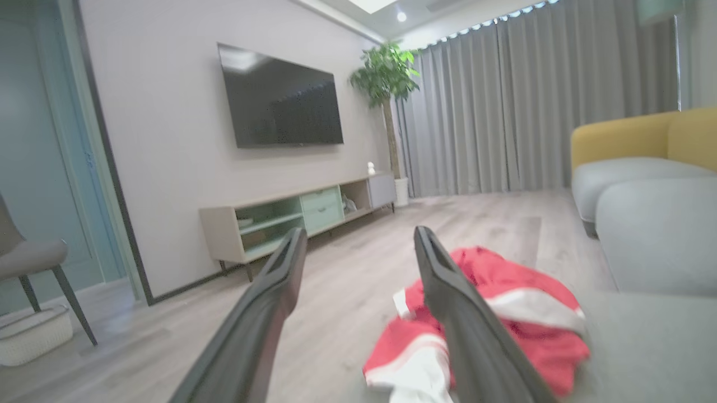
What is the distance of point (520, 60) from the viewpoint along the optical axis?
307.2 cm

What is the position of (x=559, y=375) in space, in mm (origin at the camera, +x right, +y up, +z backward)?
(192, -155, -253)

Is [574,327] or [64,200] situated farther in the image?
[64,200]

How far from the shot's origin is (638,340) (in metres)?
0.294

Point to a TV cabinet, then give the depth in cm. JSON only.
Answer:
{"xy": [297, 215], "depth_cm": 206.2}

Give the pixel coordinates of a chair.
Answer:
(33, 263)

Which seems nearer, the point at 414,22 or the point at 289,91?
the point at 289,91

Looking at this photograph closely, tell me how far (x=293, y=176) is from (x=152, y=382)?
1786 millimetres

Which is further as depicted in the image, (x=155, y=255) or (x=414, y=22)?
(x=414, y=22)

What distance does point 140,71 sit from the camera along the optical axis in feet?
5.067

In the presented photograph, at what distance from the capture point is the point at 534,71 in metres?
3.025

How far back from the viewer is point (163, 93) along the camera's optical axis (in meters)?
1.641

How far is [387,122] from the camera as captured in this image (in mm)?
3402

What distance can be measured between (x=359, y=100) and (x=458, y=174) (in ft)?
5.400

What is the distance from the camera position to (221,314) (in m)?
1.377

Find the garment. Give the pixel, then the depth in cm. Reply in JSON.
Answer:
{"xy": [515, 313], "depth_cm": 28.8}

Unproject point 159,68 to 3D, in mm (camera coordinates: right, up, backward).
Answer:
(-1213, 893, -1624)

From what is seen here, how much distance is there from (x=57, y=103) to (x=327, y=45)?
234.4 cm

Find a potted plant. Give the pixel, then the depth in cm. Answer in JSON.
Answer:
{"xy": [386, 79], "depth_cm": 310.3}

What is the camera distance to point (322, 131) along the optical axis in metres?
2.628

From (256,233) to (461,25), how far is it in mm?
3392
